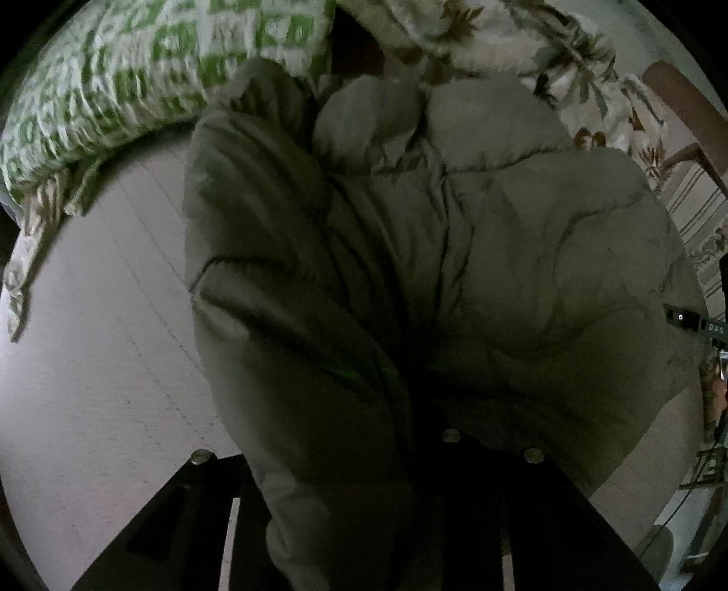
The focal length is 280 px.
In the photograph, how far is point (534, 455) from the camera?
63 millimetres

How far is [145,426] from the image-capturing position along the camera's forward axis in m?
0.150

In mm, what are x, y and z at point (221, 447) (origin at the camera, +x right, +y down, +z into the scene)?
(-98, 93, 159)

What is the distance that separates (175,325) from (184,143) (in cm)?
23.1

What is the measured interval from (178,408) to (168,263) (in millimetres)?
122

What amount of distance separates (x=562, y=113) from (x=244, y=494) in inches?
21.52

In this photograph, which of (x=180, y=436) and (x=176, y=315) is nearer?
(x=180, y=436)

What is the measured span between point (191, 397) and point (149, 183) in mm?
238

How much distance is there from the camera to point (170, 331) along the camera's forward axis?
0.180 meters

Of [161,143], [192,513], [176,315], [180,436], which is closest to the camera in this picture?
[192,513]

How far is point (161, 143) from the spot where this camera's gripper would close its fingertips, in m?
0.368

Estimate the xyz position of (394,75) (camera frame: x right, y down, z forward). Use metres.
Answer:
(0.036, -0.274, 0.237)

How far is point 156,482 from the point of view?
0.136m

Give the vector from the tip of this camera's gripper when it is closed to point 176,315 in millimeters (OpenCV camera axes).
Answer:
(-146, -32, 54)

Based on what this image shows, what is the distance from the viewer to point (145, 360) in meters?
0.168

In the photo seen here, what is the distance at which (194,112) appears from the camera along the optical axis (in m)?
0.194

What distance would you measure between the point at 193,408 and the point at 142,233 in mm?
175

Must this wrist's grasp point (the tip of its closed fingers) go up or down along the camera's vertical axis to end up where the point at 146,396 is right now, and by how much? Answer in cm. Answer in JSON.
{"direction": "down", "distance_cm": 2.9}

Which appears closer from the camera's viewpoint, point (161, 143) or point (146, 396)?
point (146, 396)

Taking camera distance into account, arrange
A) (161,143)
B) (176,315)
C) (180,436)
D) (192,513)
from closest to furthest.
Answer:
1. (192,513)
2. (180,436)
3. (176,315)
4. (161,143)

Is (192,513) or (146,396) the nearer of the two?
(192,513)

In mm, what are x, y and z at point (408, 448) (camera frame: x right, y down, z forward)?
(14, 42, 78)

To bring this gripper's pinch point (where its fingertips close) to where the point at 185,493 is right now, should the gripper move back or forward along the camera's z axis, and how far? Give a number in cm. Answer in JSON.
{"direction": "back", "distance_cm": 7.7}

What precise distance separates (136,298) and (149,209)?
10.0 centimetres

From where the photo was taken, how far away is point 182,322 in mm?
184

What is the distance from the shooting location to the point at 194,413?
0.163 metres

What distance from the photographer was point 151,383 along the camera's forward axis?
0.163m
